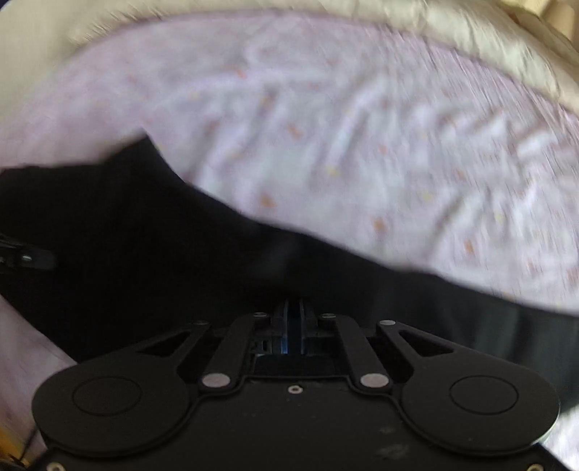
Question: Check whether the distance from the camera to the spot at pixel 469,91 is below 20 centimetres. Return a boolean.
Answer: False

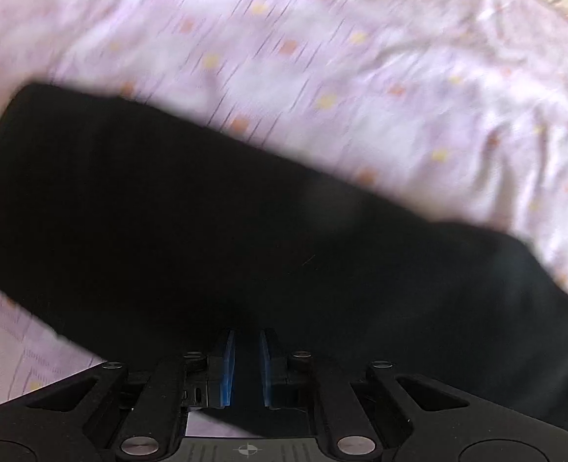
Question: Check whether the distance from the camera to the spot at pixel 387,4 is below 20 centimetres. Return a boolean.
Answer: False

